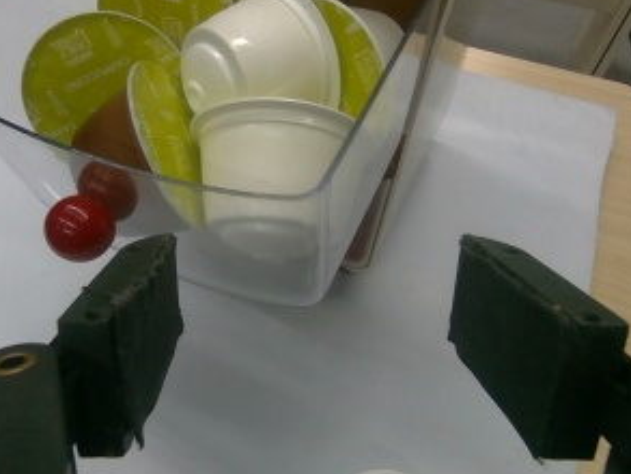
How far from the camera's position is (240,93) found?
0.125 m

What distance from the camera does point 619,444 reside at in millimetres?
70

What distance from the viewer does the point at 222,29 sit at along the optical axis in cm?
12.6

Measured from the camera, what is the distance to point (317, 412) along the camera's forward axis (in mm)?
207

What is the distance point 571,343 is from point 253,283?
8.4cm

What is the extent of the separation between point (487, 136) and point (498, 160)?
26mm

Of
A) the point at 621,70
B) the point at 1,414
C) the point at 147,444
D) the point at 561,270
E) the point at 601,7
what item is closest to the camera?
the point at 1,414

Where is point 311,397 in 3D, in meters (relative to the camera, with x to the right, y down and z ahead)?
(-0.002, 0.072, 0.212)

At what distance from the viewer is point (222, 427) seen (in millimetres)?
198

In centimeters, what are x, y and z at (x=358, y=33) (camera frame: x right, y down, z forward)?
(1.2, -5.7, 13.1)

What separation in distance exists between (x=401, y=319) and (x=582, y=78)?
358 millimetres

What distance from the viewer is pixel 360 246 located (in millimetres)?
223

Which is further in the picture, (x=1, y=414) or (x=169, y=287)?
(x=169, y=287)

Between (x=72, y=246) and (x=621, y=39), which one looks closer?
(x=72, y=246)

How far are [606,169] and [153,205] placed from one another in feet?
1.237

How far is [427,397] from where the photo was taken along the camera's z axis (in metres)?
0.217

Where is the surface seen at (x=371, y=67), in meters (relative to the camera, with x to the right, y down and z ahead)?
(0.015, -0.047, 0.133)

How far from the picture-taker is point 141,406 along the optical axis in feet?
0.240

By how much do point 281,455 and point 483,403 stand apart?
0.094 metres

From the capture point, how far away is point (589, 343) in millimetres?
70

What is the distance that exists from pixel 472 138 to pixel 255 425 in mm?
256

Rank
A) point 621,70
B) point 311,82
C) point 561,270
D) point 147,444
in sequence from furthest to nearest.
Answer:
1. point 621,70
2. point 561,270
3. point 147,444
4. point 311,82

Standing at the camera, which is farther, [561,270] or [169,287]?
[561,270]
